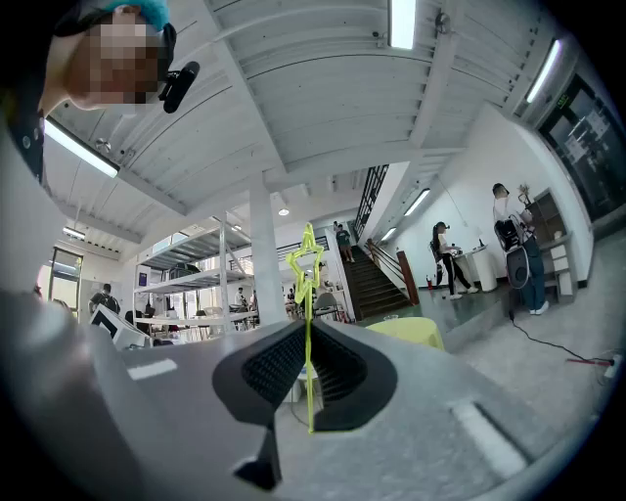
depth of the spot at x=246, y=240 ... 5.3 ft.
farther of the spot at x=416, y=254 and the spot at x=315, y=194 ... The spot at x=315, y=194.
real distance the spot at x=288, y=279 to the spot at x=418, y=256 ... 17.6 ft.
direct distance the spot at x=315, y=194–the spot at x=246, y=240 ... 23.8 ft.
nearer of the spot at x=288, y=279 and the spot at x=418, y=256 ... The spot at x=418, y=256.
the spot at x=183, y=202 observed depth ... 6.3 ft.
